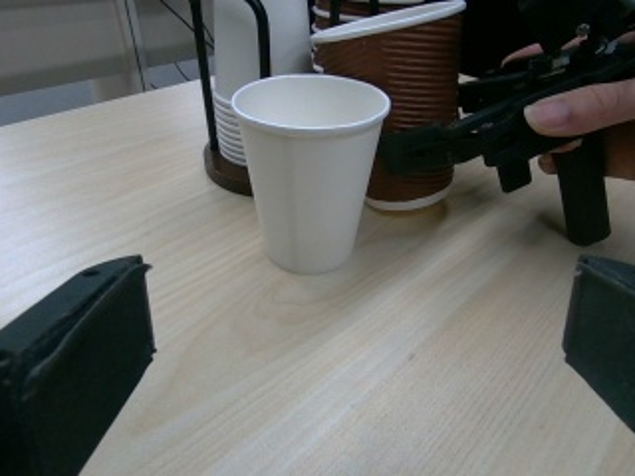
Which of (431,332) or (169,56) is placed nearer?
(431,332)

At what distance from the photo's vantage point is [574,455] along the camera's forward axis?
0.536ft

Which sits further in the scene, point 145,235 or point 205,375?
point 145,235

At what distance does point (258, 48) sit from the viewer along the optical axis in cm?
24.6

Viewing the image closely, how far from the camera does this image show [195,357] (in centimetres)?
19.5

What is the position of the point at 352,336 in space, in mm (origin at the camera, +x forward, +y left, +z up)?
(207, -17, -47)

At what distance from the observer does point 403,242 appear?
0.27 meters

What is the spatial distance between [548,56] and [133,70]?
1.59 m

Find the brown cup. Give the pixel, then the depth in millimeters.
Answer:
(405, 110), 249 millimeters

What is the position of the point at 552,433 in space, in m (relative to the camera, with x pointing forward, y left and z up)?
(0.170, -0.094, -0.078)

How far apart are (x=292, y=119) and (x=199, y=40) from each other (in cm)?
10.1

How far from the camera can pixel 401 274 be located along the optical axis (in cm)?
24.4

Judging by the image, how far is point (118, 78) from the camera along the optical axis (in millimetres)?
1507

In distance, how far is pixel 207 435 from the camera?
0.17 meters

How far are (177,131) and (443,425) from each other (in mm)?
326

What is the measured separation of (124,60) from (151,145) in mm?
1355

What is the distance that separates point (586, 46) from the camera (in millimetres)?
211

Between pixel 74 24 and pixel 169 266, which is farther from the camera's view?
pixel 74 24

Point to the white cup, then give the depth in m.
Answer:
(312, 169), 0.204 m
